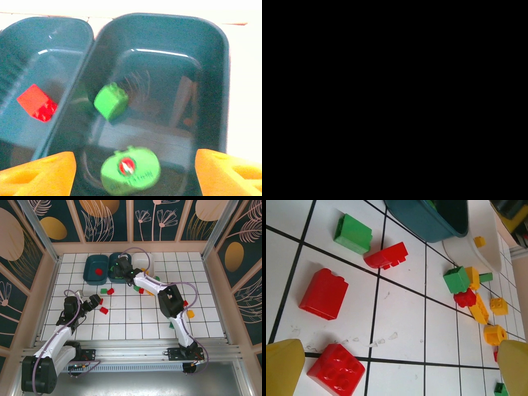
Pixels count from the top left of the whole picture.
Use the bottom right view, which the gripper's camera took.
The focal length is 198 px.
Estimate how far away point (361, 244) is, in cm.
22.7
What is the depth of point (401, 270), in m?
0.291
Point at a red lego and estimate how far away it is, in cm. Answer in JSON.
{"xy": [336, 368], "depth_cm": 16.8}
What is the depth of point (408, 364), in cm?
25.6
